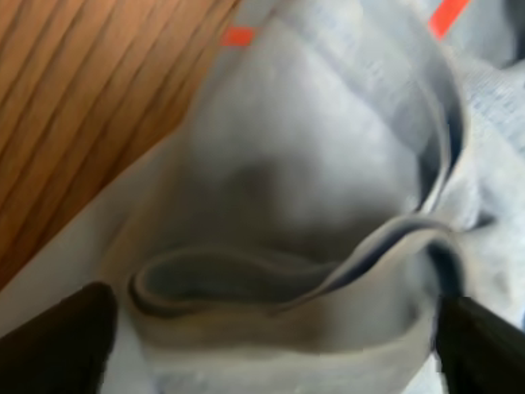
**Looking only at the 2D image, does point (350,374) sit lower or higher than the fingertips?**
lower

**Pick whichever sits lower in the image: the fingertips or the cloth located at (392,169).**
the fingertips

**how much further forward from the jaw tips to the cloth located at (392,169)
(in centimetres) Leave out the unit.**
4.1

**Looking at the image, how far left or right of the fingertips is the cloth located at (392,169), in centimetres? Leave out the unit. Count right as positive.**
+3.4

